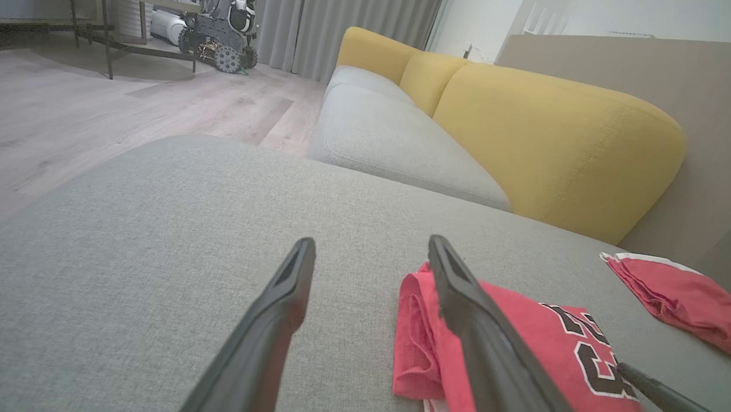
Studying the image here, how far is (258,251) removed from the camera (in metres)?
0.267

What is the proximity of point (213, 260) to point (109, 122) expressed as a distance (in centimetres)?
133.0

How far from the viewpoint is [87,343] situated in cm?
16.7

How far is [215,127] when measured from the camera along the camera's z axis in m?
1.420

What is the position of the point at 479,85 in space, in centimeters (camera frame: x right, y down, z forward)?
(48.9, -51.9, 124.8)

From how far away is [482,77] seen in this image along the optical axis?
125.1 centimetres

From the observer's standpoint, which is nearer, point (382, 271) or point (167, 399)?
point (167, 399)

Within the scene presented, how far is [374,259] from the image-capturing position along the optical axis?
301 millimetres

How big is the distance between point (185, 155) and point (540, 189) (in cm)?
80.6

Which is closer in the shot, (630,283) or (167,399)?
(167,399)

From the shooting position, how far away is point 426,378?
189 mm

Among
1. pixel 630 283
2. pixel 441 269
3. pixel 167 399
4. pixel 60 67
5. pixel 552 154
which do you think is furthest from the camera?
pixel 60 67

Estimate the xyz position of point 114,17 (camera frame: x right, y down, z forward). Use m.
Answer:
(-2.072, -1.554, 2.343)

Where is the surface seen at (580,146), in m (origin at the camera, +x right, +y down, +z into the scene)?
(0.522, -0.145, 0.685)

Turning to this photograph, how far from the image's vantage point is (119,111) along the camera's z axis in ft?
4.108

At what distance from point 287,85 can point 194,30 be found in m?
0.857

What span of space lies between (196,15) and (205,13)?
139mm

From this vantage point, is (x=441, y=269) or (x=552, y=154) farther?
(x=552, y=154)

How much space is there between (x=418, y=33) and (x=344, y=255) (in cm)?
373.4

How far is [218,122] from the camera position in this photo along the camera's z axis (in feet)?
4.904

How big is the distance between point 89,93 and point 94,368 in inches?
67.79

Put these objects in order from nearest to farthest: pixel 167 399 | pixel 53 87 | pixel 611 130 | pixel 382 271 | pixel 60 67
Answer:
pixel 167 399, pixel 382 271, pixel 611 130, pixel 53 87, pixel 60 67

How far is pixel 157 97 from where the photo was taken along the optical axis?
1.510 meters
